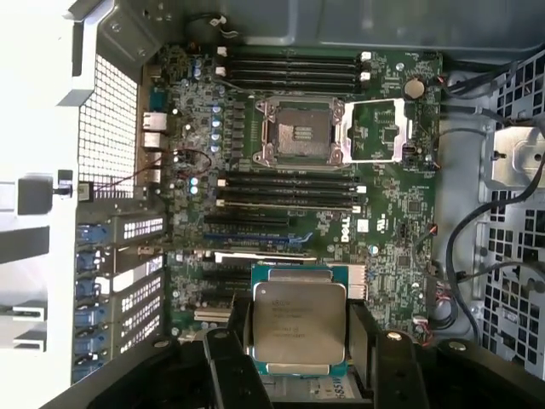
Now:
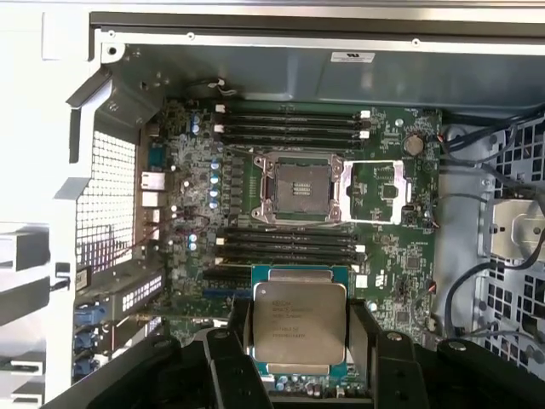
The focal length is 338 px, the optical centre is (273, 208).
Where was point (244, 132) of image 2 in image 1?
[246, 76]
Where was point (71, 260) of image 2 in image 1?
[73, 168]
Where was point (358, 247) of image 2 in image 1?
[359, 188]
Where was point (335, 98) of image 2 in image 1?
[336, 40]
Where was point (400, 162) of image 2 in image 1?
[401, 99]
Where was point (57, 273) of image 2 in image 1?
[60, 180]
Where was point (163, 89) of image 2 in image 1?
[165, 26]
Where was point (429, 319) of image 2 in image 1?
[430, 264]
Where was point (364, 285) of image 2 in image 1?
[366, 230]
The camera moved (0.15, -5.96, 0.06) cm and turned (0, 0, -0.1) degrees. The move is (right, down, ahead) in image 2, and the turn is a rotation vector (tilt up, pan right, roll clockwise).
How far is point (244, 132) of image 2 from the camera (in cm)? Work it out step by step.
Same point in image 1: (246, 76)
Lens distortion: small
With the camera's turn undone = (246, 76) rotated by (0, 0, 0.1) degrees = (246, 76)
Shift in y = 76 − 132 = -56 px
Pixels from centre = 76 − 208 = -132 px
Depth = (focal length × move down − pixels from centre × move ahead) ÷ shift = (338 × (-5.96) − (-132) × 0.06) ÷ (-56) = (-2014.48 − (-7.92)) ÷ (-56) = -2006.56 ÷ (-56) = 35.8 cm
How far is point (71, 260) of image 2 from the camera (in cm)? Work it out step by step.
Same point in image 1: (73, 168)
Lens distortion: small
With the camera's turn undone = (73, 168) rotated by (0, 0, 0.1) degrees = (73, 168)
Shift in y = 168 − 260 = -92 px
Pixels from centre = 168 − 208 = -40 px
Depth = (focal length × move down − pixels from centre × move ahead) ÷ shift = (338 × (-5.96) − (-40) × 0.06) ÷ (-92) = (-2014.48 − (-2.4)) ÷ (-92) = -2012.08 ÷ (-92) = 21.9 cm
